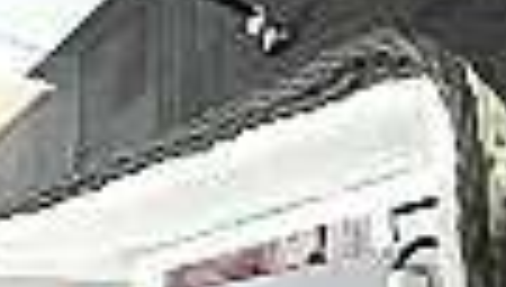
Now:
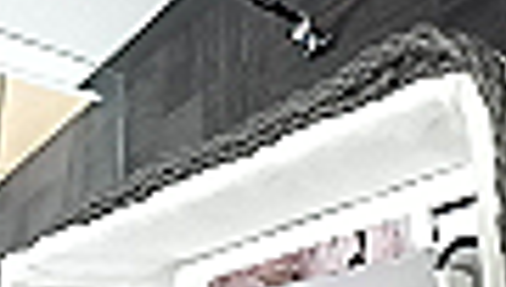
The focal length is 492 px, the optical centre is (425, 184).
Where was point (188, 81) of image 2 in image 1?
[142, 74]
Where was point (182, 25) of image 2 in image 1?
[136, 11]
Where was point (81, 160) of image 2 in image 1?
[32, 153]
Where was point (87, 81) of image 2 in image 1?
[35, 69]
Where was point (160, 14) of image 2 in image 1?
out of view
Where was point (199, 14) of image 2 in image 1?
out of view
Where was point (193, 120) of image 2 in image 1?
[148, 116]
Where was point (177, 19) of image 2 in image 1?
[130, 4]
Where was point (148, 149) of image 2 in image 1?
[100, 146]
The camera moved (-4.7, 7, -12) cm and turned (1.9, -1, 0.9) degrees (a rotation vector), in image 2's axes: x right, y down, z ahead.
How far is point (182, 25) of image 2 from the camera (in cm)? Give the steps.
In image 1: (136, 11)
Lens distortion: small
Corrected for the turn = (136, 11) rotated by (-1.9, 1, -0.9) degrees = (148, 35)
Disparity in x = 148 - 182 = -34 px
Pixels from centre = 148 - 425 = -277 px
Depth = (focal length * move right - pixels from centre * move ahead) / disparity = (492 * (-4.7) - (-277) * (-12)) / (-34) = (-2312.4 - 3324) / (-34) = -5636.4 / (-34) = 165.8 cm
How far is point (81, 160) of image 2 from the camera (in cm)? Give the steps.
In image 1: (32, 153)
Lens distortion: small
Corrected for the turn = (32, 153) rotated by (-1.9, 1, -0.9) degrees = (46, 176)
Disparity in x = 46 - 81 = -35 px
Pixels from centre = 46 - 425 = -379 px
Depth = (focal length * move right - pixels from centre * move ahead) / disparity = (492 * (-4.7) - (-379) * (-12)) / (-35) = (-2312.4 - 4548) / (-35) = -6860.4 / (-35) = 196.0 cm
